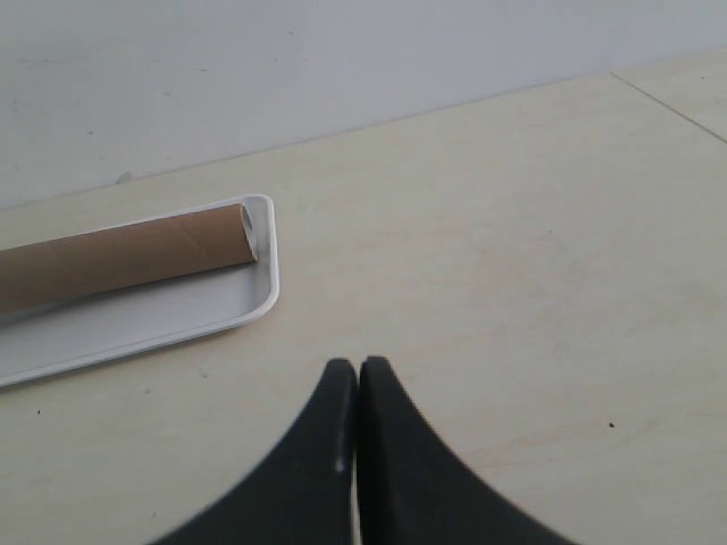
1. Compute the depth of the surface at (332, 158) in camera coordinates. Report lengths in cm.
65.0 cm.
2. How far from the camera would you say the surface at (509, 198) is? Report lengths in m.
0.510 m.
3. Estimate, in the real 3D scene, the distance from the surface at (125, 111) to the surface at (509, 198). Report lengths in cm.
43.7 cm.
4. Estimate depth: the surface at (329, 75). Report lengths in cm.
65.5 cm.
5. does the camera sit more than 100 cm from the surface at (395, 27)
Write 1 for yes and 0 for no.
0
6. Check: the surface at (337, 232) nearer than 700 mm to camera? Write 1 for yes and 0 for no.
1
